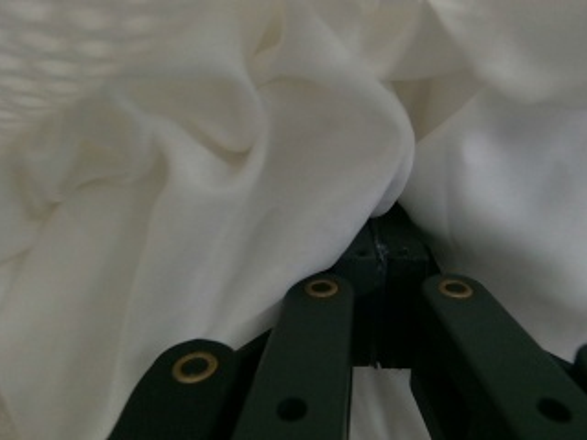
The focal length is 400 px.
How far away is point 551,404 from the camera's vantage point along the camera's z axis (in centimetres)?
4.5

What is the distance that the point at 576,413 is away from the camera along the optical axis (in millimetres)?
43

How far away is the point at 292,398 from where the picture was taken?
0.052 m

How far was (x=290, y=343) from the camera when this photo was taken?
0.201ft

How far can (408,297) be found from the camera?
8.2 centimetres

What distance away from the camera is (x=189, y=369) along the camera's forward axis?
0.060m

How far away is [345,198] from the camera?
87mm
